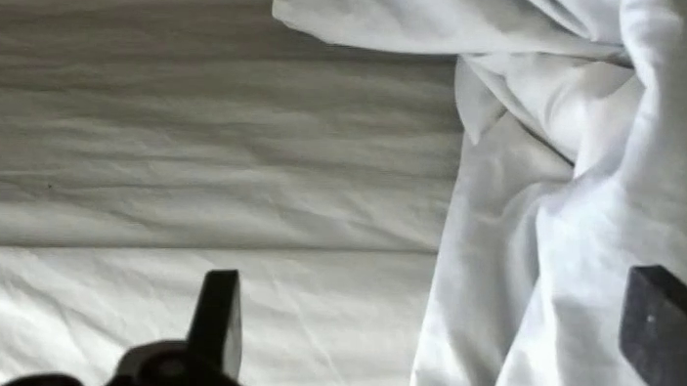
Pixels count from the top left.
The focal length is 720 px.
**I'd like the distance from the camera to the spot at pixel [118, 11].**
Roughly 37.5 centimeters from the viewpoint.

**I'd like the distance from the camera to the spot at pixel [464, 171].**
Roughly 27.6 centimeters from the viewpoint.

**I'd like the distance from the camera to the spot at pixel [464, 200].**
Roughly 26.6 centimeters from the viewpoint.

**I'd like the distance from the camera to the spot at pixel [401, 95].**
Roughly 32.9 centimeters from the viewpoint.

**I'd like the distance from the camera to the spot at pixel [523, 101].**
Roughly 26.2 centimeters from the viewpoint.

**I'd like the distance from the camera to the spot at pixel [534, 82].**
Roughly 25.8 centimeters from the viewpoint.

